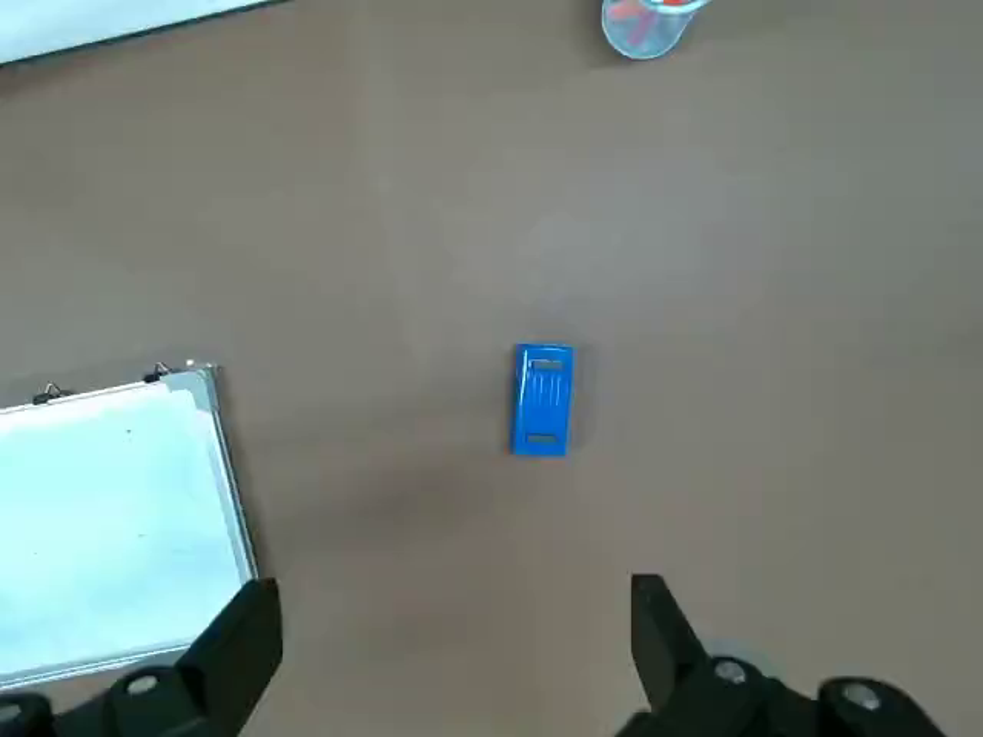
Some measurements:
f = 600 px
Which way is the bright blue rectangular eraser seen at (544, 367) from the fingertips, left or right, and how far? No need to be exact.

Estimate: 0.06 meters right.

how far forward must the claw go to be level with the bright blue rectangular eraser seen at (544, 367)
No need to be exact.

Something like 0.41 meters.

